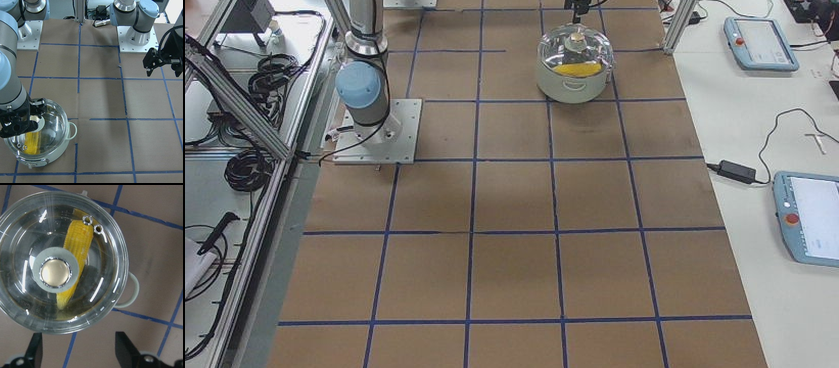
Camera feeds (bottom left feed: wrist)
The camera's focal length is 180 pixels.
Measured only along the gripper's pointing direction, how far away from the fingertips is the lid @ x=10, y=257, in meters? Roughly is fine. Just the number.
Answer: 0.19
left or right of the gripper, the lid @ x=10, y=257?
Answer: left
